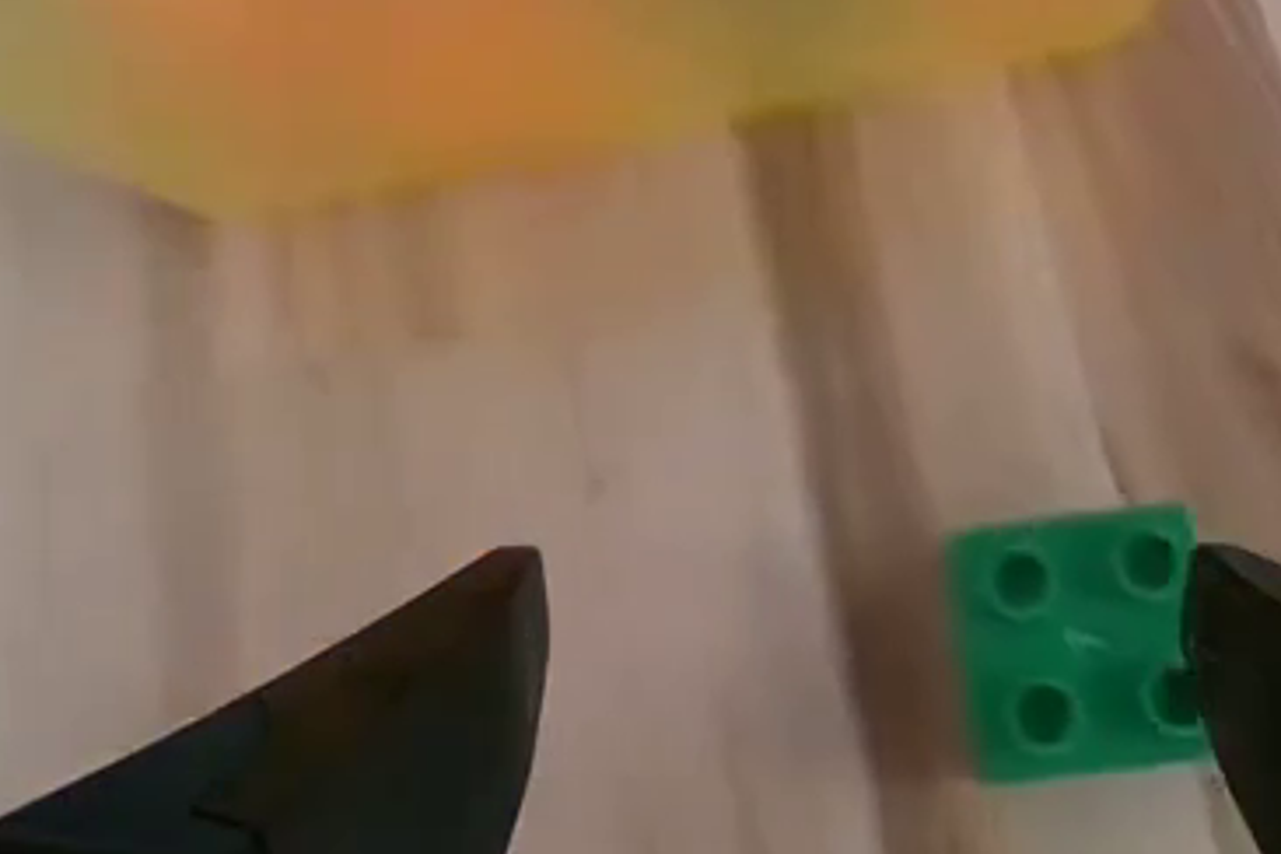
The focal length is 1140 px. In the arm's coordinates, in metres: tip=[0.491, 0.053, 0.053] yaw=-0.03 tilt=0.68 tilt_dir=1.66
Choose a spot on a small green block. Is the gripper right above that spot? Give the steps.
Small green block: pixel (1079, 645)
Going straight down, the gripper lands at: (882, 648)
Gap right in the picture ≈ 0.025 m
Gap up in the picture ≈ -0.001 m
Picture right, in the arm's axes = (cos(yaw), sin(yaw)) = (cos(-0.03), sin(-0.03)) = (1.000, -0.030)
Picture up, in the arm's axes = (-sin(yaw), cos(yaw)) = (0.030, 1.000)
Move = gap right · picture right + gap up · picture up = 0.025 · (1.000, -0.030) + (-0.001) · (0.030, 1.000) = (0.025, -0.002) m
Goal = tip + move = (0.491, 0.053) + (0.025, -0.002) = (0.516, 0.051) m
Length of the move = √(0.025² + (-0.002)²) = 0.025 m
Lined up (within 0.02 m)? 0.025 ≥ 0.02, so no
